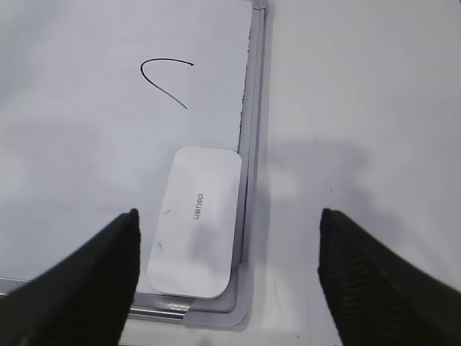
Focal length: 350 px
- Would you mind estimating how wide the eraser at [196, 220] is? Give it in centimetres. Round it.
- 6 cm
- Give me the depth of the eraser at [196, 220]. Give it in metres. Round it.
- 0.28 m
